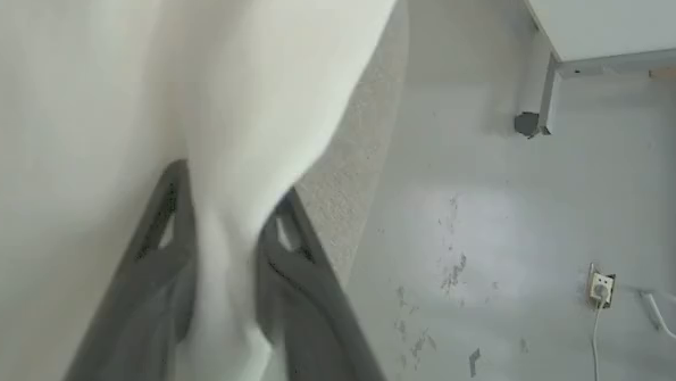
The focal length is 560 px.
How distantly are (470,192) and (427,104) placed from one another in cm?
23.6

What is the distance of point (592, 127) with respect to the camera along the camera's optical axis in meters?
1.85

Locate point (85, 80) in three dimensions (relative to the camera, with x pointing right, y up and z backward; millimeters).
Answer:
(-50, 22, -104)

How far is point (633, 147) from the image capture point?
85.67 inches

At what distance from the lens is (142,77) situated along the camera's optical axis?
106mm

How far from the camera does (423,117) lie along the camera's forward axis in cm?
111.5

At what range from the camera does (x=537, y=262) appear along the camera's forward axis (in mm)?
1524

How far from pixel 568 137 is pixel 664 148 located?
1.04m

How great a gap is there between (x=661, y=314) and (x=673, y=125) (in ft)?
2.61

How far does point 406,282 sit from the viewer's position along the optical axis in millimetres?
1077

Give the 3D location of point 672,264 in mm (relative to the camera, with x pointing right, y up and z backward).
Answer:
(1286, -277, -2571)

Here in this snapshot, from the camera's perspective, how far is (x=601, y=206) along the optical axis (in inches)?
74.73

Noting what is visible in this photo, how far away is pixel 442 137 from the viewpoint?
117.0 centimetres

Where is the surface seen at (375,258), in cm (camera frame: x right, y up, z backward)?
(5.9, -11.4, -100.1)

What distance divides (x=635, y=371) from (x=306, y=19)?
92.58 inches

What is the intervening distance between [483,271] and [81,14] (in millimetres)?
1270

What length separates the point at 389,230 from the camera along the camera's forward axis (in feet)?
3.39
